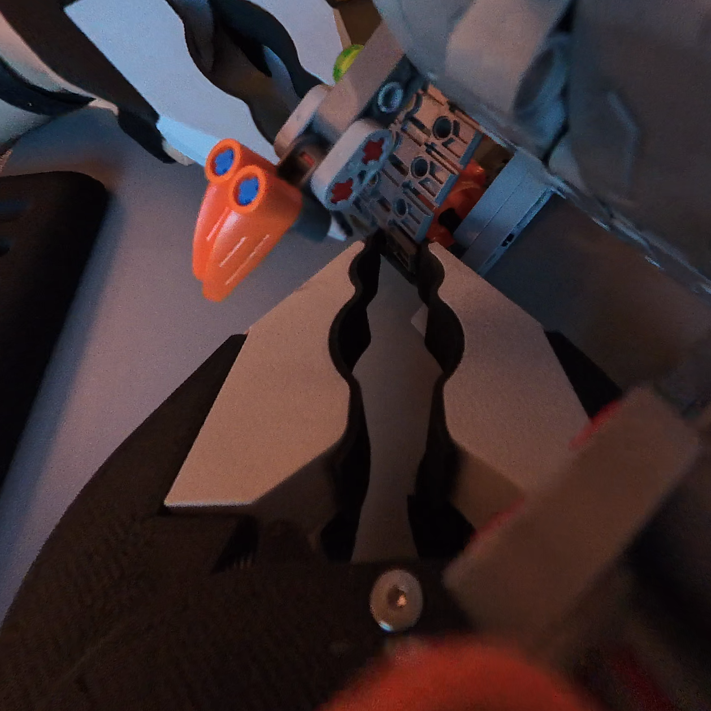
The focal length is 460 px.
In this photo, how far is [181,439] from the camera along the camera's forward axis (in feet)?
0.26

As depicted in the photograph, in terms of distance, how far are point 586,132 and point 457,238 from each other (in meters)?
0.08

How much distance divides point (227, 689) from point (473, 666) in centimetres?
2.4

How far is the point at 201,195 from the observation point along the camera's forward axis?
223mm

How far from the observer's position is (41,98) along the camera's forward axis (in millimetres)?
239

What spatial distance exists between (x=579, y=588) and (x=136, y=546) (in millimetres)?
55

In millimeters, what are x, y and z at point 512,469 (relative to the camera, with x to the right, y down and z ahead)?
(24, 17, 69)

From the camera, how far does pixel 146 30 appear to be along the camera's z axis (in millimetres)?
131

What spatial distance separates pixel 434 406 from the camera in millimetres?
80

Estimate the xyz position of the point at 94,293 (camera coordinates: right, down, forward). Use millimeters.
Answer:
(-117, -31, 220)

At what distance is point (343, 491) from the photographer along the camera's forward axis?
0.08m

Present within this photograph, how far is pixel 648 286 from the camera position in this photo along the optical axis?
0.15 meters

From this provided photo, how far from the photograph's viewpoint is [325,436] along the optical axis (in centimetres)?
7.7

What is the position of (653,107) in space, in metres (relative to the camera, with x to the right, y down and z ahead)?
(0.032, -0.027, 0.042)

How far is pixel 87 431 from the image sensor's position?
0.20 metres
